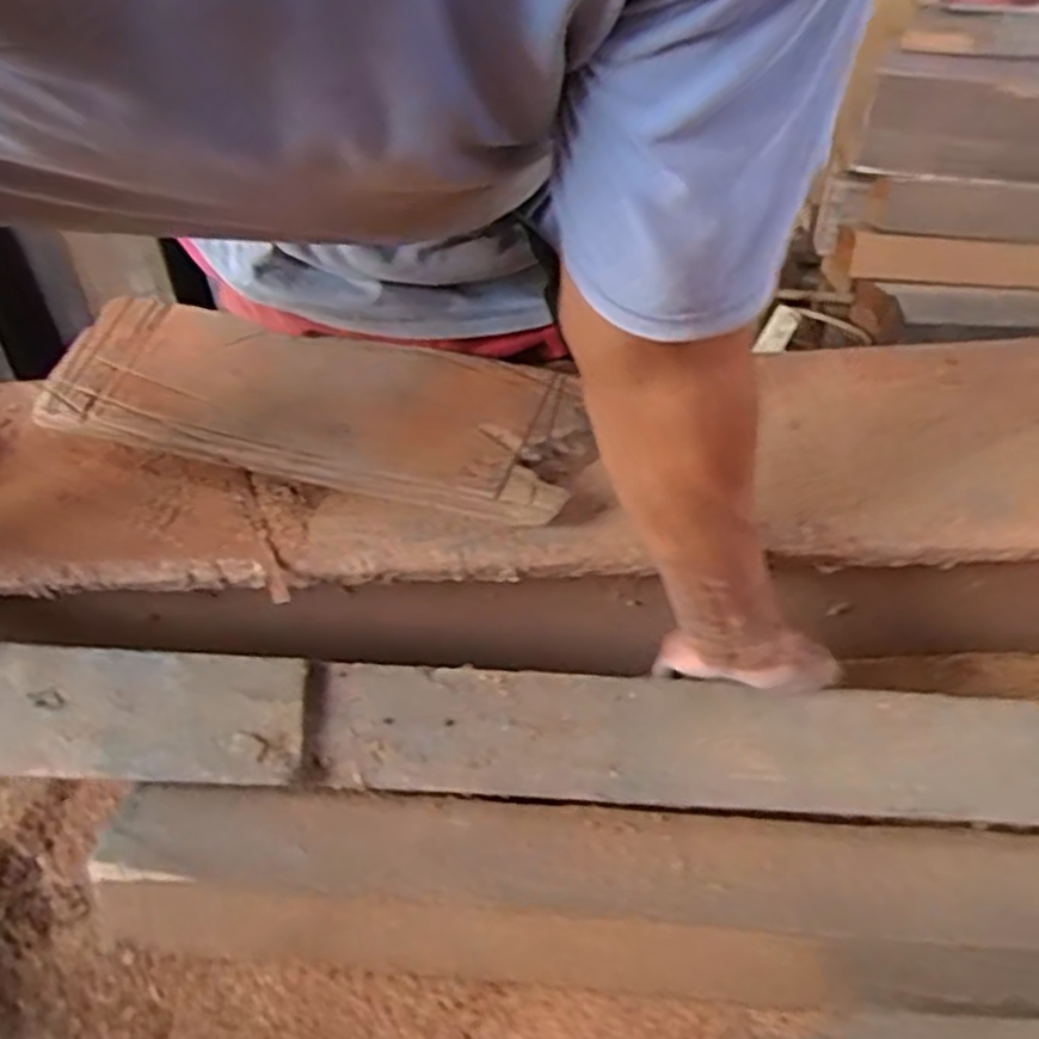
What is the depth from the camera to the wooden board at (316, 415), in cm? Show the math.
Edges: (60, 361), (592, 458)
Real size parallel to the image plane ≈ 38.9 cm
Size in the image = √((592 - 60)² + (458 - 361)²) = 541 px
Focal length ≈ 870 px
Depth = focal length · real size / size in the image = 870 · 38.9 / 541 = 62.6 cm
